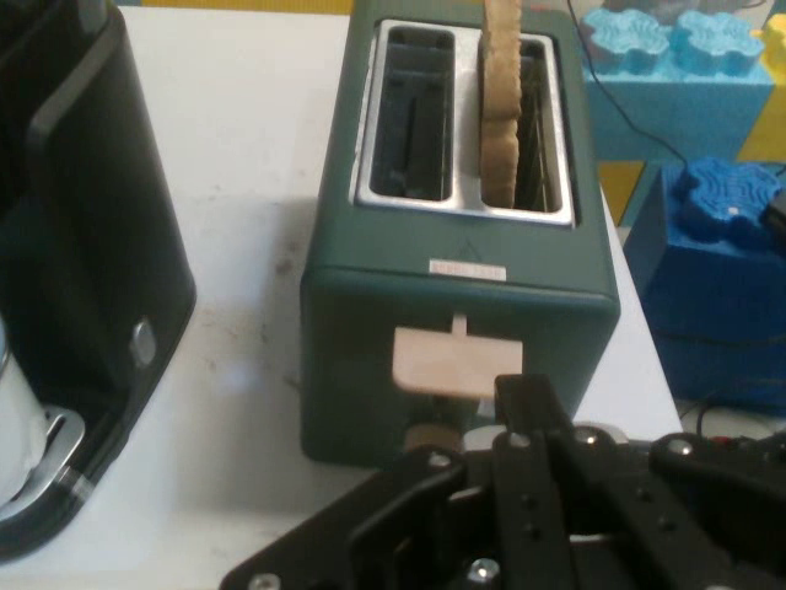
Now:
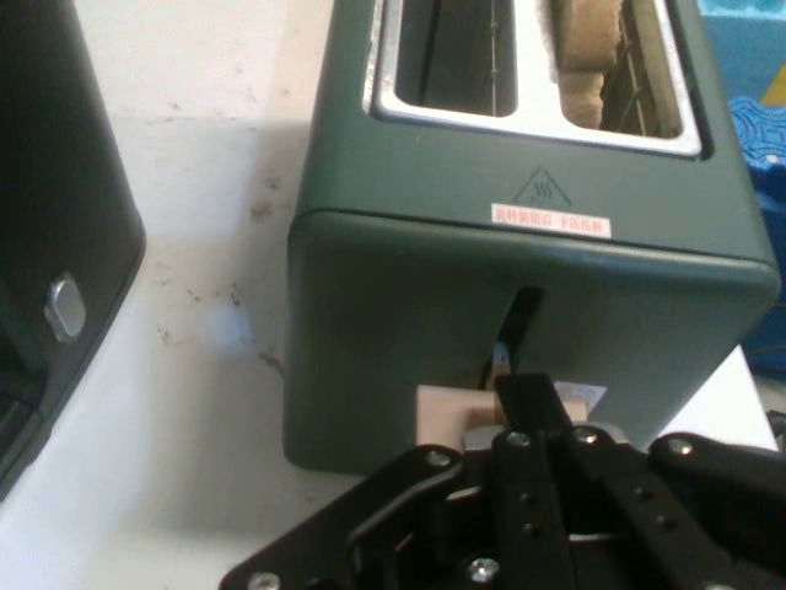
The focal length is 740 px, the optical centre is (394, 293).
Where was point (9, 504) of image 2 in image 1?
[98, 490]
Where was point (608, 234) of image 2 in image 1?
[504, 278]
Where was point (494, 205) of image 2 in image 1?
[431, 261]
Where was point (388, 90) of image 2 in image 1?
[365, 186]
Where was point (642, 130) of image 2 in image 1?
[545, 207]
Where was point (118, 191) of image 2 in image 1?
[177, 256]
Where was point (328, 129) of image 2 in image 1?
[324, 214]
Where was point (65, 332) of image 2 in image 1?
[141, 361]
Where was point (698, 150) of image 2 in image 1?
[571, 220]
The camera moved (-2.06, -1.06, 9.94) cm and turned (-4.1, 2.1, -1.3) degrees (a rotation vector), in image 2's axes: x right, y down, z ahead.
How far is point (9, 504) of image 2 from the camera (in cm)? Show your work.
Match in image 1: (98, 490)
Lens distortion: small
Corrected for the turn = (98, 490) rotated by (4.1, -2.1, 1.3) degrees = (67, 430)
Parallax in y = 430 - 504 = -74 px
Pixels from centre = 430 - 293 = 137 px
Depth = (focal length × move down - pixels from centre × move ahead) / parallax = (740 × (-1.06) - 137 × 9.94) / (-74) = (-784.4 - 1361.78) / (-74) = -2146.18 / (-74) = 29.0 cm
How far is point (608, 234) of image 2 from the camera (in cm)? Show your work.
Match in image 1: (504, 278)
Lens distortion: small
Corrected for the turn = (504, 278) rotated by (4.1, -2.1, 1.3) degrees = (478, 227)
Parallax in x = 478 - 608 = -130 px
Pixels from centre = 478 - 394 = 84 px
Depth = (focal length × move right - pixels from centre × move ahead) / parallax = (740 × (-2.06) - 84 × 9.94) / (-130) = (-1524.4 - 834.96) / (-130) = -2359.36 / (-130) = 18.1 cm
